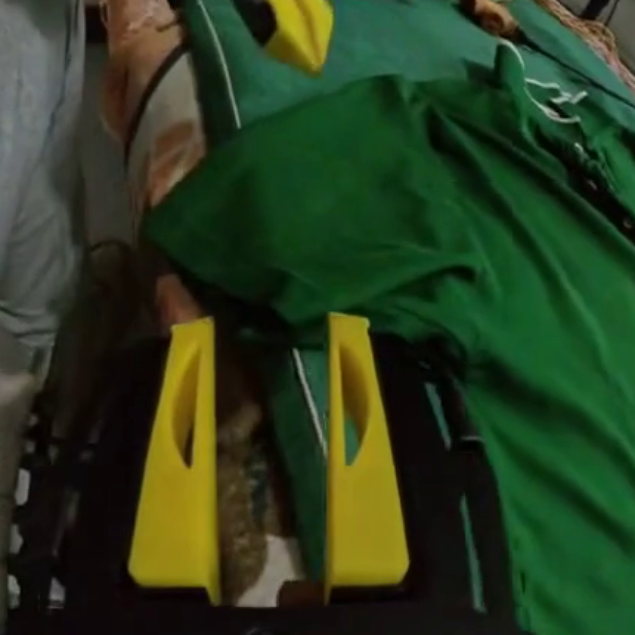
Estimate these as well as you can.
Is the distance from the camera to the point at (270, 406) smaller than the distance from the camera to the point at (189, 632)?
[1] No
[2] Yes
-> 1
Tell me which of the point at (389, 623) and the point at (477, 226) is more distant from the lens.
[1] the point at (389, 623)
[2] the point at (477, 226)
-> 2
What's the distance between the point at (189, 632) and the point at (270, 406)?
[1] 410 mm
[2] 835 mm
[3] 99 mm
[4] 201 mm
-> 4
